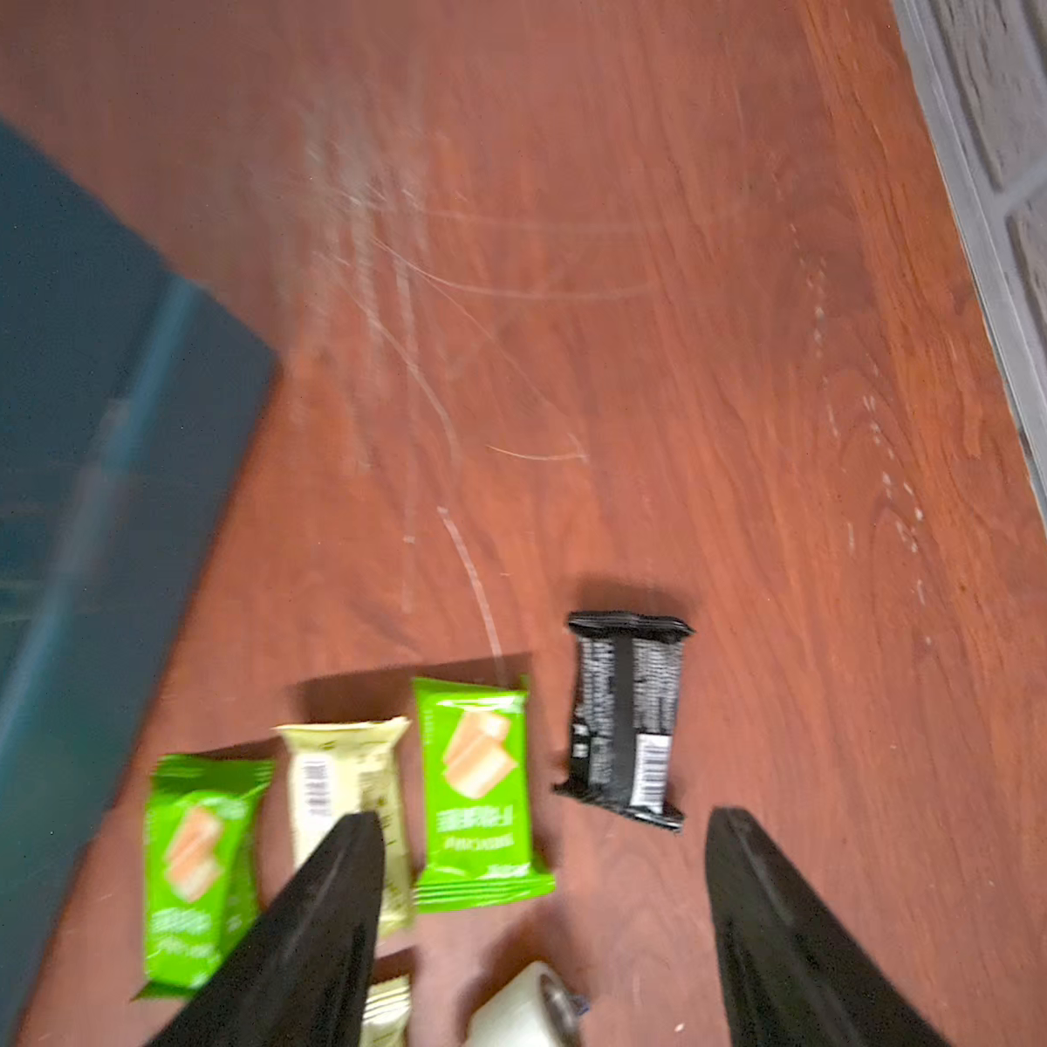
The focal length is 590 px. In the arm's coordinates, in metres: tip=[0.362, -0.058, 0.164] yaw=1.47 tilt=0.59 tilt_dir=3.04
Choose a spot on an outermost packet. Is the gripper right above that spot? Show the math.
Outermost packet: at (630, 717)
Spot straight below the gripper: (558, 695)
Error right in the picture ≈ 0.028 m
Error up in the picture ≈ -0.005 m
Picture right, in the arm's axes = (cos(yaw), sin(yaw)) = (cos(1.47), sin(1.47)) = (0.101, 0.995)
Picture up, in the arm's axes = (-sin(yaw), cos(yaw)) = (-0.995, 0.101)
Move = error right × picture right + error up × picture up = 0.028 × (0.101, 0.995) + (-0.005) × (-0.995, 0.101) = (0.008, 0.027) m
Target = tip + move = (0.362, -0.058) + (0.008, 0.027) = (0.370, -0.031) m
Distance to move = √(0.008² + 0.027²) = 0.028 m
Lined up (within 0.02 m)? 0.028 ≥ 0.02, so no
